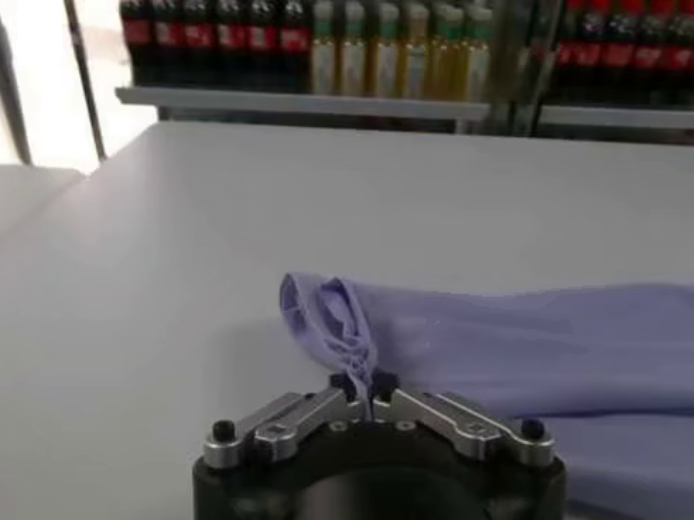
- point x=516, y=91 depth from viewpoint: 1035 mm
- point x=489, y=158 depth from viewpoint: 569 mm
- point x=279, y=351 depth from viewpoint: 269 mm
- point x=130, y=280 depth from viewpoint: 319 mm
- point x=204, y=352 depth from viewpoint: 264 mm
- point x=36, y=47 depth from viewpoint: 1623 mm
